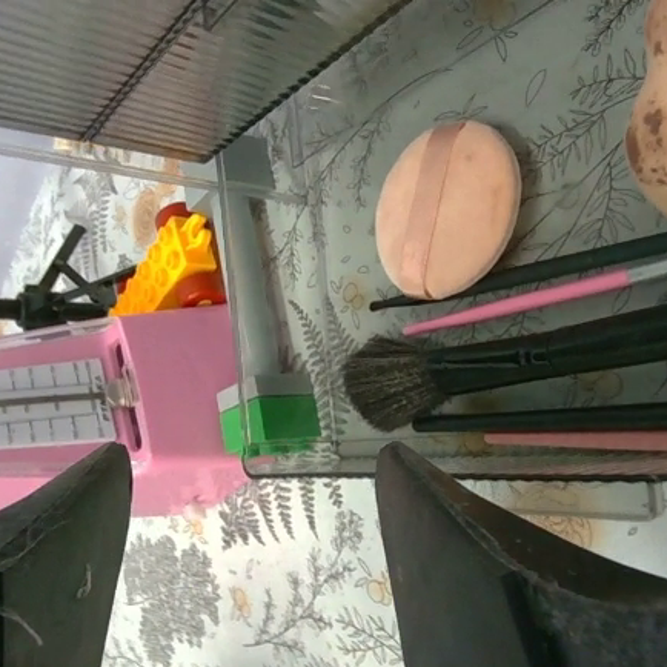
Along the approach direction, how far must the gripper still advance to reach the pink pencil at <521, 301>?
The pink pencil at <521, 301>: 7 centimetres.
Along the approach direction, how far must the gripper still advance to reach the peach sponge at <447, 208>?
The peach sponge at <447, 208>: 10 centimetres.
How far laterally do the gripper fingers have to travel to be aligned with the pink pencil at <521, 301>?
Maybe 8 centimetres to the right.
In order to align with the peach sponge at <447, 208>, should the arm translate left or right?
Pretty sure it's right.
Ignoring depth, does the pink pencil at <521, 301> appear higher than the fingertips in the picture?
Yes.
